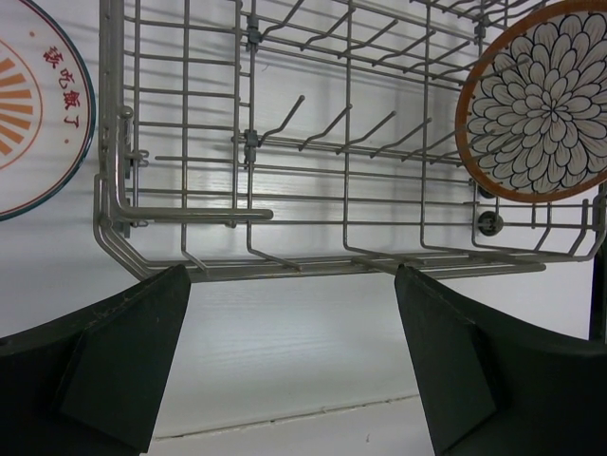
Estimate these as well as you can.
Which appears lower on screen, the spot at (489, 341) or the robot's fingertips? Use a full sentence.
In the picture, the spot at (489, 341) appears lower than the robot's fingertips.
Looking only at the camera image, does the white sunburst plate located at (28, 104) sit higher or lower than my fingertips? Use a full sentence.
In the camera image, the white sunburst plate located at (28, 104) appears higher than the fingertips.
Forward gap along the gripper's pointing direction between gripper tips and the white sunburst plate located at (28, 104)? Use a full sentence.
Along where the gripper points, the separation between its tips and the white sunburst plate located at (28, 104) is 200 mm.
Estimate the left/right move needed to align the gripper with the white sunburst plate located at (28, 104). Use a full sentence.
The side-to-side move that centers the gripper on the white sunburst plate located at (28, 104) is 227 mm left.
